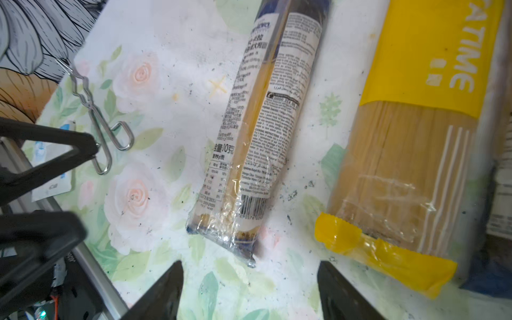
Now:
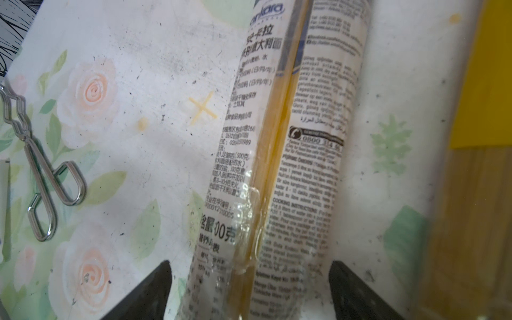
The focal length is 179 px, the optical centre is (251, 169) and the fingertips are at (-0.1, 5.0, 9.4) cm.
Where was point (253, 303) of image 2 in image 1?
[241, 183]
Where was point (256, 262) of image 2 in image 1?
[244, 162]
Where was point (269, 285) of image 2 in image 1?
[250, 174]
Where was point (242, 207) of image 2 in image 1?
[238, 133]
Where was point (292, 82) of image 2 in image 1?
[271, 67]
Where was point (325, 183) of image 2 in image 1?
[284, 122]
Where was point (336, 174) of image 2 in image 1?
[292, 118]
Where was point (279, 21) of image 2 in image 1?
[266, 32]
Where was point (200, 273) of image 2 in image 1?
[212, 173]
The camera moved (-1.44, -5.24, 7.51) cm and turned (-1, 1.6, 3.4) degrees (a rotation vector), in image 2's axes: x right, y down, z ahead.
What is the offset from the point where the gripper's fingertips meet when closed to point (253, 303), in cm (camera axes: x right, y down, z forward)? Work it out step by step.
Same point in image 1: (241, 183)
Lens distortion: small
Corrected for the turn = (241, 183) rotated by (1, -1.6, -3.4) degrees = (237, 181)
Parallax in y = 181 - 303 = -122 px
Pixels from centre = 181 - 169 = 12 px
Depth = (focal length × move down - pixels from centre × move ahead) / parallax = (179 × (-5.24) - 12 × 7.51) / (-122) = (-937.96 - 90.12) / (-122) = -1028.08 / (-122) = 8.4 cm
Right of the camera ≈ 0.1 cm
Down from the camera ≈ 5.9 cm
Offset = (right, down, depth) - fingertips = (0.1, 5.9, 8.4) - (-0.1, 5.0, 9.4) = (0.2, 0.9, -1.0) cm
If I closed now, would that point be between the fingertips? yes
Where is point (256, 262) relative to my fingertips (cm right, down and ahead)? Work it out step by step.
Same point in image 1: (244, 162)
Lens distortion: small, but non-square pixels can throw off triangulation
Depth ≈ 9.1 cm
Right of the camera ≈ 0.2 cm
Down from the camera ≈ 4.4 cm
Offset = (right, down, depth) - fingertips = (0.2, 4.4, 9.1) - (-0.1, 5.0, 9.4) = (0.3, -0.6, -0.3) cm
If I closed now, would that point be between the fingertips? yes
